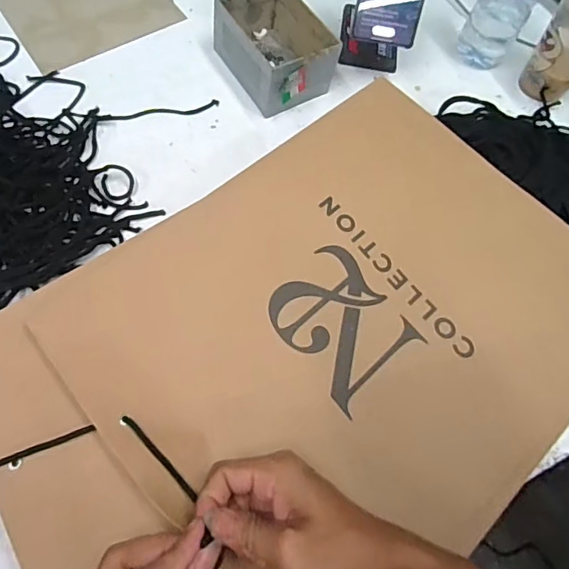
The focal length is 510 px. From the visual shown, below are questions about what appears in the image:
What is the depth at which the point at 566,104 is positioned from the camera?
642 mm

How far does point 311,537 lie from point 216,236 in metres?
0.24

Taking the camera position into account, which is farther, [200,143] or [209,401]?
[200,143]

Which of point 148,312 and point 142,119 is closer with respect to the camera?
point 148,312

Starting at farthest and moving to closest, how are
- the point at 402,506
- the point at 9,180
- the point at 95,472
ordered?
the point at 9,180 → the point at 402,506 → the point at 95,472

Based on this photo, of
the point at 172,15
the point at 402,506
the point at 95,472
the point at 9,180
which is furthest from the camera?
the point at 172,15

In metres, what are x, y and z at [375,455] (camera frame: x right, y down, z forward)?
(0.068, 0.125, 0.439)

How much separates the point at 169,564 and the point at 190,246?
23.6 cm

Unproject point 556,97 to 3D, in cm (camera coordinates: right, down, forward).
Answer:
(34.1, -24.2, 62.8)

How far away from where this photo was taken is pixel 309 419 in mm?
438

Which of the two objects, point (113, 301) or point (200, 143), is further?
point (200, 143)

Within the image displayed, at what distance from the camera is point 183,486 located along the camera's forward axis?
1.296 feet

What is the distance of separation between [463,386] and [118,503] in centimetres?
28.4

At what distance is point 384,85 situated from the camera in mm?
535

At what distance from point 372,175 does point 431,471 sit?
25.6cm

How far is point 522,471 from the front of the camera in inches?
17.89

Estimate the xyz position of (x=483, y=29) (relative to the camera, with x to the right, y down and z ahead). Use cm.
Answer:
(25.3, -33.1, 61.3)

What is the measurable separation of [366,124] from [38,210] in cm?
34.5

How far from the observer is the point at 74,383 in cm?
40.4

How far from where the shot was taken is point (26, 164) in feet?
1.61

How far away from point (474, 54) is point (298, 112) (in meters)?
0.27

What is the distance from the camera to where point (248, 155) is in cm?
56.2

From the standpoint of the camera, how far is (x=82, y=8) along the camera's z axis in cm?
61.6
